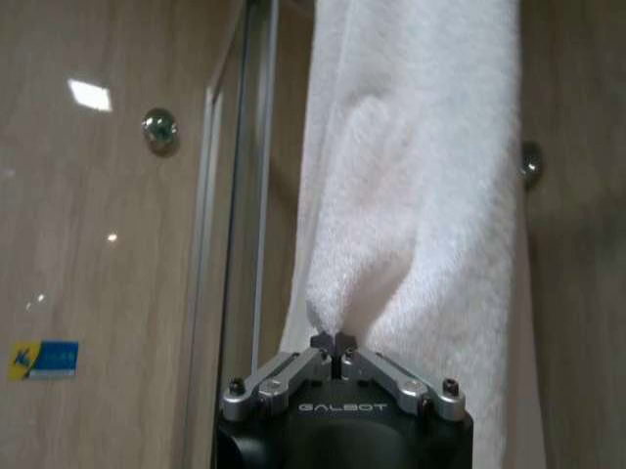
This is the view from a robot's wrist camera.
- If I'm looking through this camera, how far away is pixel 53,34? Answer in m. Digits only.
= 0.781
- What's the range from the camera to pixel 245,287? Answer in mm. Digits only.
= 507
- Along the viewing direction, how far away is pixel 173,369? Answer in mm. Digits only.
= 807
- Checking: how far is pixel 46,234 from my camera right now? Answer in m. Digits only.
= 0.727
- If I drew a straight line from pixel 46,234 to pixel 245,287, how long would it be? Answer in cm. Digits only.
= 56.0
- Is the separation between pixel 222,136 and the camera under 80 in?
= yes
